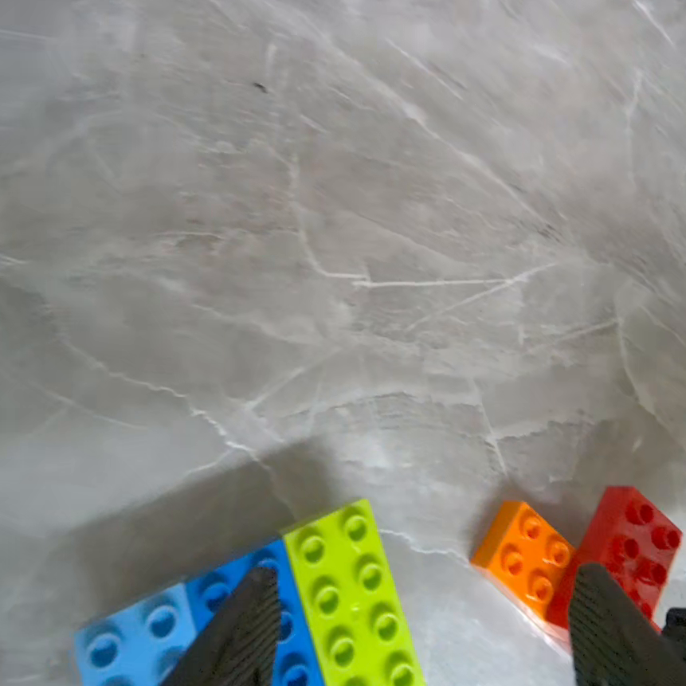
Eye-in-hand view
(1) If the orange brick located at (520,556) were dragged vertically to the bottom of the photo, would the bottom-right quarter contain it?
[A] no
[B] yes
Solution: B
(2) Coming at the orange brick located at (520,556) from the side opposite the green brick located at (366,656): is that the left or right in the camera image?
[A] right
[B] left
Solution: A
